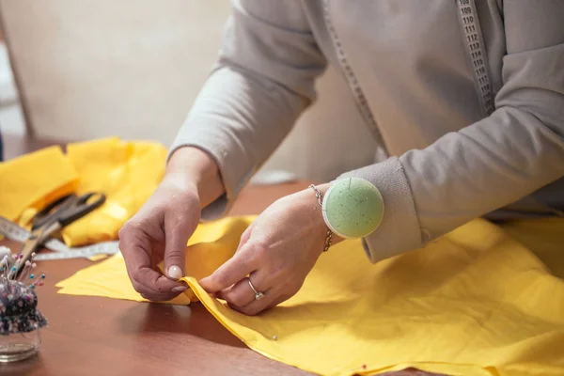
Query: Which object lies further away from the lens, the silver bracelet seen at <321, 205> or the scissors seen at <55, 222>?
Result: scissors
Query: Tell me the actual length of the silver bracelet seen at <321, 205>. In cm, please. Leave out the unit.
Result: 6.2
